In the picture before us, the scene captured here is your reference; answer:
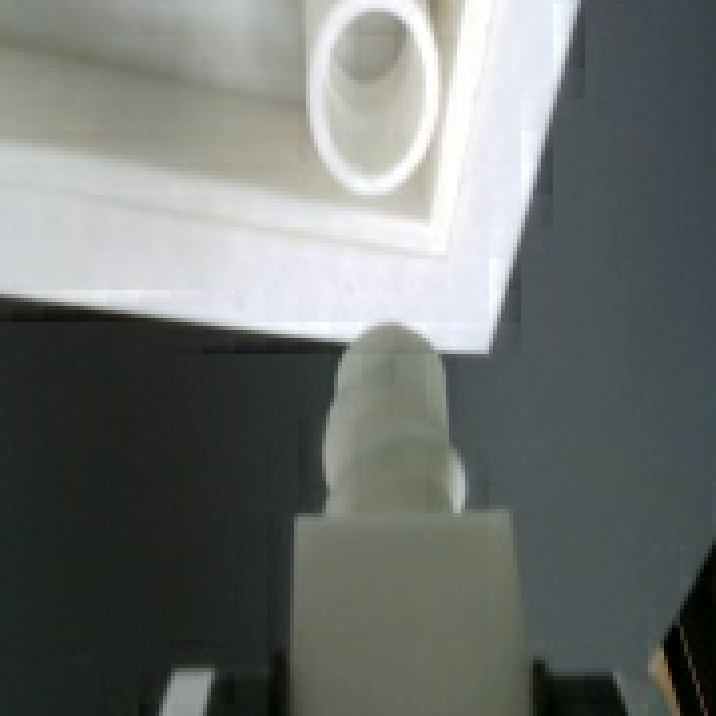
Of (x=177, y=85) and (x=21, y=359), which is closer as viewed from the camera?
(x=177, y=85)

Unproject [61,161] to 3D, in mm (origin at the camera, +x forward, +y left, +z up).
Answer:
(157, 73, 27)

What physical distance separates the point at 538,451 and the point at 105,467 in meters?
0.17

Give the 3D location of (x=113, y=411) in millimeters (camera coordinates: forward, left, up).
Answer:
(230, 89, -11)

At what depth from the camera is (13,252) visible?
166 mm

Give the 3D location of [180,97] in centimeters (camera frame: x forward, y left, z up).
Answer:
(17.6, 4.9, 4.1)

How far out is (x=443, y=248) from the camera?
0.18 meters

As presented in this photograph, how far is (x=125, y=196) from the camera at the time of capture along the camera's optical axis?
0.16 metres

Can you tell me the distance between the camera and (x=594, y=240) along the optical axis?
219mm

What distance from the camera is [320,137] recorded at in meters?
0.16

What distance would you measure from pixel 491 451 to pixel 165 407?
12.8 centimetres

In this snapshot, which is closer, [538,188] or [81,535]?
[538,188]

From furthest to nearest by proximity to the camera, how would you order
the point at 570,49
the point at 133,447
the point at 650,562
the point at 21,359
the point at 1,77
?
the point at 650,562
the point at 133,447
the point at 21,359
the point at 570,49
the point at 1,77

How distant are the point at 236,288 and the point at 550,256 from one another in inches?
4.37

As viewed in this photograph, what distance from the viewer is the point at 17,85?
0.16m

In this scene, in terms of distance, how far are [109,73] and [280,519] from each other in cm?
12.5

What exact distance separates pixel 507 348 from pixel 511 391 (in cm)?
1.4

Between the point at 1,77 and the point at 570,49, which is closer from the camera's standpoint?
the point at 1,77

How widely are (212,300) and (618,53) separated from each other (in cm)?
12.9

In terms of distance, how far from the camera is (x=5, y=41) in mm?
170

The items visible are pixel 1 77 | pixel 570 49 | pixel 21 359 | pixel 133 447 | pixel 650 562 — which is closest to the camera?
pixel 1 77

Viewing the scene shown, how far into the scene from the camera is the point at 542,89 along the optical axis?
0.16 m

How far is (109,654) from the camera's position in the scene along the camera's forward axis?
288 mm
